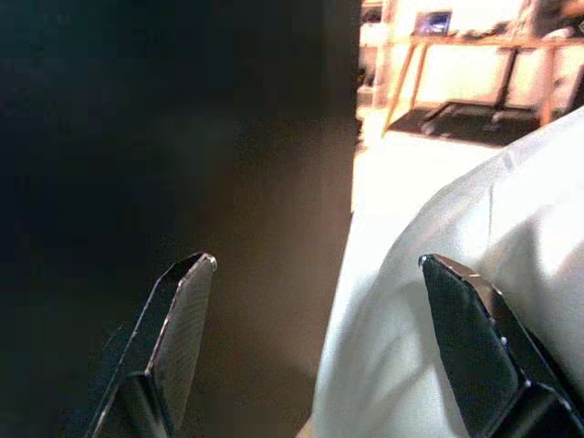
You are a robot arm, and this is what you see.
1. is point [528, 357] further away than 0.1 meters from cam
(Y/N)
N
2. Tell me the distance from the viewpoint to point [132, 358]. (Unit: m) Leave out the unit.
0.067
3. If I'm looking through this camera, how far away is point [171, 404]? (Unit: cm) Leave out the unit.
7.5
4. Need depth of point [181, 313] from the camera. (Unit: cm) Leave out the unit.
8.1
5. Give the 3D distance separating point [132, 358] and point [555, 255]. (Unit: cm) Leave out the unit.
9.7
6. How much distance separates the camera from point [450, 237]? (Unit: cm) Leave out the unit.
11.4
